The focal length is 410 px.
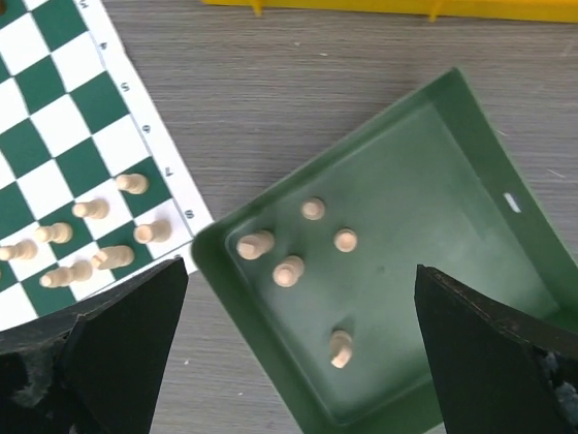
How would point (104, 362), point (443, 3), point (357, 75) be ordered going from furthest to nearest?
point (357, 75), point (443, 3), point (104, 362)

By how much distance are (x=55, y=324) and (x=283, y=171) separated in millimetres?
230

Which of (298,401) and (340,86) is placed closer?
(298,401)

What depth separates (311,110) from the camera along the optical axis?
0.995 ft

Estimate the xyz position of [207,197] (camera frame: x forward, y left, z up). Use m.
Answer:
(0.314, 0.062, 0.015)

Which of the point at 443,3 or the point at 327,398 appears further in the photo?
the point at 327,398

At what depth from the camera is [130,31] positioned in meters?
0.32

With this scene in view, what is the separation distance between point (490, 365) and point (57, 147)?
1.126 ft

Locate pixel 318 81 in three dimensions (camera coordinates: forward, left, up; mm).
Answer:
(302, -22, 101)

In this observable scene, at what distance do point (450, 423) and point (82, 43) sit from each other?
0.35 m

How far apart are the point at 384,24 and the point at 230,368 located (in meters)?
0.28

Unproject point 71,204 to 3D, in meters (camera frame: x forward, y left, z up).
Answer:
(0.327, 0.173, 0.010)

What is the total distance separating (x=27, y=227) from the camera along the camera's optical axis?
33.2 centimetres

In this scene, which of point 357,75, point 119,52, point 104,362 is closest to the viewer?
point 104,362

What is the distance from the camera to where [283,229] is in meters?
0.31

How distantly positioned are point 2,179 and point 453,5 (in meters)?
0.37

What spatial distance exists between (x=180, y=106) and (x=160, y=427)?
25.5 centimetres

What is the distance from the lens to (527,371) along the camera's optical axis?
7.3cm

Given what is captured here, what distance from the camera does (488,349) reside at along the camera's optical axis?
0.09 metres

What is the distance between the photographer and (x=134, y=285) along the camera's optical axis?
0.12 metres

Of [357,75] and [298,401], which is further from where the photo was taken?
[357,75]

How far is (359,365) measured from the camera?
0.988 feet

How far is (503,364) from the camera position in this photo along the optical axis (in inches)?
3.23
